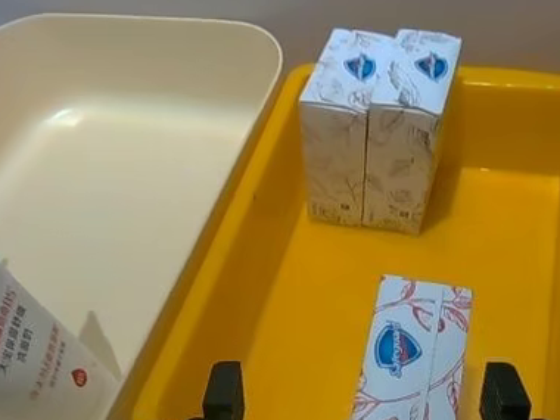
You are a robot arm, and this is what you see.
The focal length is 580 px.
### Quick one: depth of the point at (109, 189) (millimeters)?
434 mm

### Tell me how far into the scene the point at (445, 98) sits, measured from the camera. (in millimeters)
276 mm

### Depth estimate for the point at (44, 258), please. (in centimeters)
40.4 cm

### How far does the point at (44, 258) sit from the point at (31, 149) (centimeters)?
11.4 cm

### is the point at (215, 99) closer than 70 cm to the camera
yes

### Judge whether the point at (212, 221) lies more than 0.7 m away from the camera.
no

